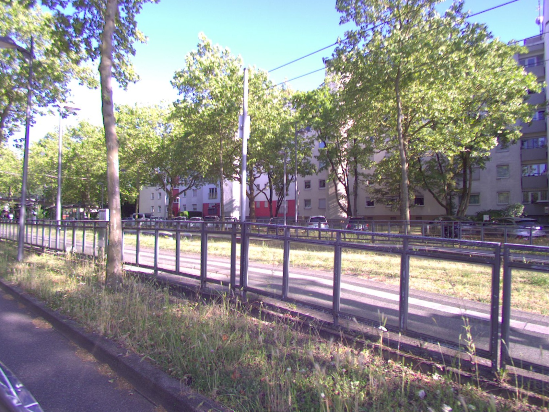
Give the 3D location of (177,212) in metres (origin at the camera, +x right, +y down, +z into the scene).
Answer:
(-19.26, 1.24, 67.80)

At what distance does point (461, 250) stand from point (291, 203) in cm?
4138

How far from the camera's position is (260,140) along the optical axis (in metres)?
28.0

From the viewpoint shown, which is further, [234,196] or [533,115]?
[234,196]

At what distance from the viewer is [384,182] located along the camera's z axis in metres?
40.7

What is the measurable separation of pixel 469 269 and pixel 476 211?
3385cm

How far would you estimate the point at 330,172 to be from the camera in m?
38.2

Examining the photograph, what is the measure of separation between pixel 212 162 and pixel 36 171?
31.8 meters

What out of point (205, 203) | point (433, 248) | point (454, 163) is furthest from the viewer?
point (205, 203)

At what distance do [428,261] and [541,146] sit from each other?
34.5 metres

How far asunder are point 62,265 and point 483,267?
34.4 ft

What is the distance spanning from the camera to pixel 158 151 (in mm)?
31149

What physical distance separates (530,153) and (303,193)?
90.4ft

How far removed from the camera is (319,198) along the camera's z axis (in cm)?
4944

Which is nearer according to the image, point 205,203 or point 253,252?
point 253,252

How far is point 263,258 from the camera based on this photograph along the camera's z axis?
1124cm

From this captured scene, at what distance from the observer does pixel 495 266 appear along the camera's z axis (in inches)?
364

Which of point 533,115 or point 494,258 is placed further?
point 533,115

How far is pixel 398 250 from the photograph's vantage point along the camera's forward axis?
11.7m

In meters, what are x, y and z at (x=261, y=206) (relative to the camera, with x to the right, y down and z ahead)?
(-2.06, 0.03, 55.91)

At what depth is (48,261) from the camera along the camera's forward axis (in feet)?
29.4

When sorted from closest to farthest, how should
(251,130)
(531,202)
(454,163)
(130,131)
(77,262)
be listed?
(251,130) < (77,262) < (130,131) < (531,202) < (454,163)

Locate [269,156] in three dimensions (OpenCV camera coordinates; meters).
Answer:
(-0.36, -3.61, 25.84)
